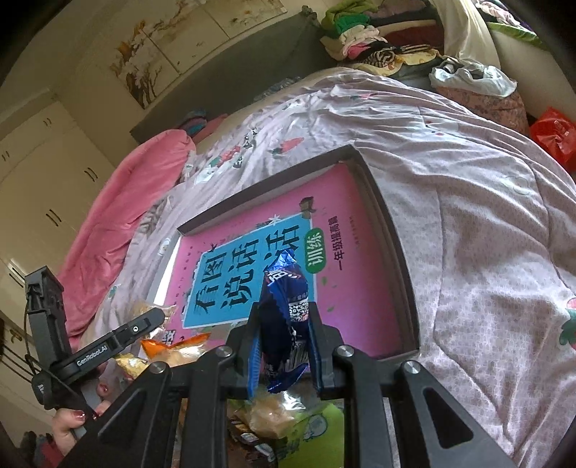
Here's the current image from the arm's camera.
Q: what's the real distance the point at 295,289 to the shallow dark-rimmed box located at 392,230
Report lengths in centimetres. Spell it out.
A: nine centimetres
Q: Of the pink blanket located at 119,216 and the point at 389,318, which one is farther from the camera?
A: the pink blanket located at 119,216
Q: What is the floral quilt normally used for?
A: It is normally used to cover a bed and provide warmth.
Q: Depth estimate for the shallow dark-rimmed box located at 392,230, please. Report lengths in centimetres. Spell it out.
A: fourteen centimetres
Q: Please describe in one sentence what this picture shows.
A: A black gripper holds a dark blue packet in front of a shallow, dark-rimmed box with a pink and blue printed interior, which rests on a floral bed covering near other colourful packets and a pile of fabric items.
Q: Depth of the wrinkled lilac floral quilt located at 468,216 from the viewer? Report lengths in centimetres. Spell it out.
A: thirteen centimetres
